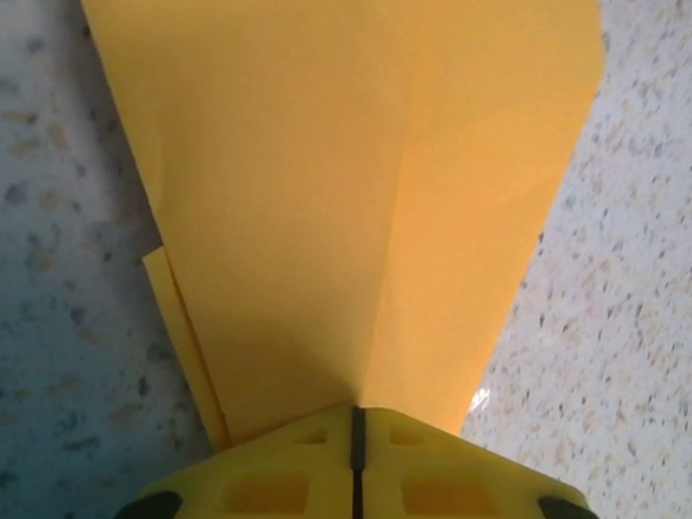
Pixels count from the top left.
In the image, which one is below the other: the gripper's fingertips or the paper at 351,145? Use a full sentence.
The gripper's fingertips appear below the paper at 351,145 in the image.
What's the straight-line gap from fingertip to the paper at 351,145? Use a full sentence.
The separation between the fingertips and the paper at 351,145 measures 5.0 centimeters.
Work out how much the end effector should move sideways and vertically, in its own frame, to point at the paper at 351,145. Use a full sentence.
Aligning the claw with the paper at 351,145 in the gripper frame takes 0.1 centimeters to the left and 4.9 centimeters up.
